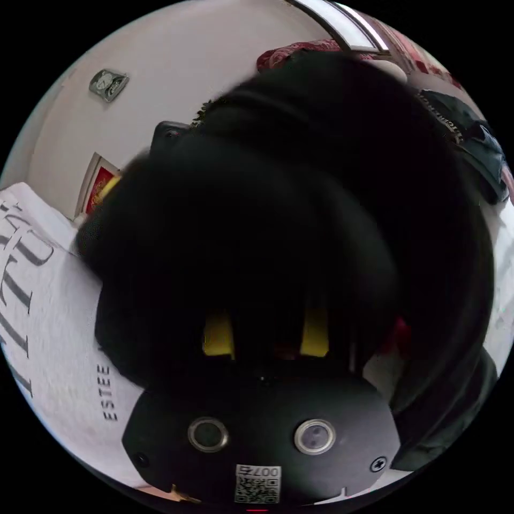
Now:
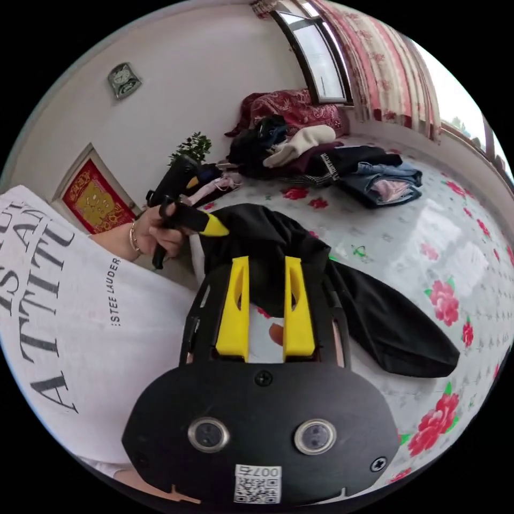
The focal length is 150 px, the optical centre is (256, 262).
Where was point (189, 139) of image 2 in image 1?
[199, 116]
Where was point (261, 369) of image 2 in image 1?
on the gripper
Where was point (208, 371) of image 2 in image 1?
on the gripper
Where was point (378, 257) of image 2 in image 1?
out of view
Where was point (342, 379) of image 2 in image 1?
on the gripper
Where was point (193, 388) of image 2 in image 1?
on the gripper
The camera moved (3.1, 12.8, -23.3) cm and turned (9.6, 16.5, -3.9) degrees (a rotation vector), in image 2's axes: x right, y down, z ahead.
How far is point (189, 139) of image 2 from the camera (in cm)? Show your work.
Same point in image 1: (199, 116)
Lens distortion: too large to triangulate
Depth by eye ≈ 100.5 cm
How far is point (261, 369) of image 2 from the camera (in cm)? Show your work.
Same point in image 1: it moves with the camera, so can't triangulate
Depth by eye ≈ 4.7 cm
